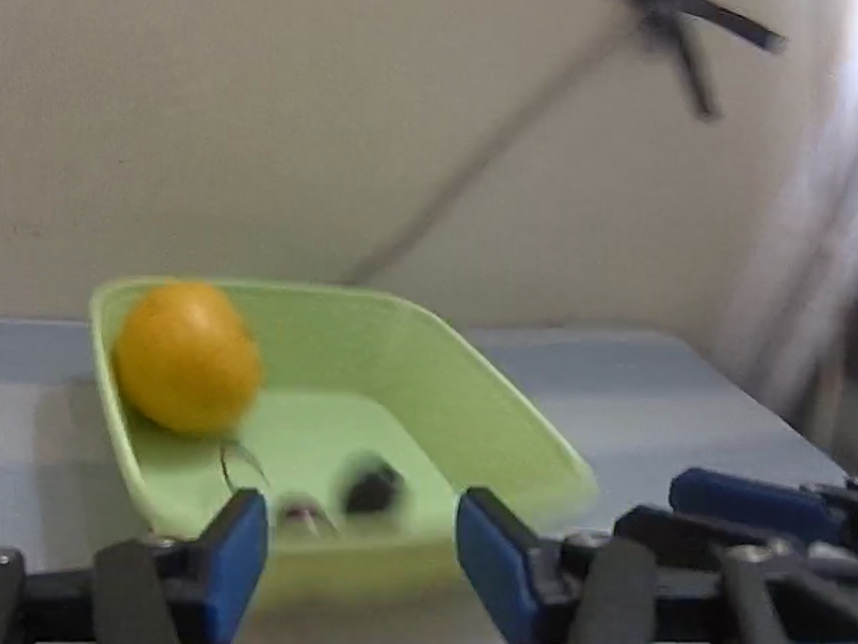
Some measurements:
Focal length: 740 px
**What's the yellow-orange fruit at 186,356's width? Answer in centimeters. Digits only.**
6.3

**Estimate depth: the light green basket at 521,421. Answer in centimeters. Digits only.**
31.3

